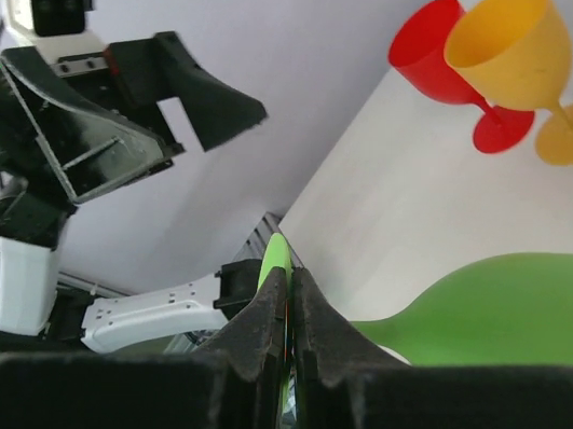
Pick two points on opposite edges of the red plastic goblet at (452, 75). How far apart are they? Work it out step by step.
Physical span ≈ 18.4 cm
Endpoints: (412, 15), (503, 150)
Apparent span = sqrt((503 - 412)^2 + (150 - 15)^2) = 163 px
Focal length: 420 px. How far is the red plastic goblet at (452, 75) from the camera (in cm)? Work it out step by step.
Depth = focal length * physical span / apparent span = 420 * 18.4 / 163 = 47.4 cm
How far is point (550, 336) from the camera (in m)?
0.155
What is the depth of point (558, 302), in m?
0.159
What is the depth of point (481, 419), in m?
0.031
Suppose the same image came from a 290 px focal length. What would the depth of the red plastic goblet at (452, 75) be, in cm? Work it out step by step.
Depth = focal length * physical span / apparent span = 290 * 18.4 / 163 = 32.7 cm
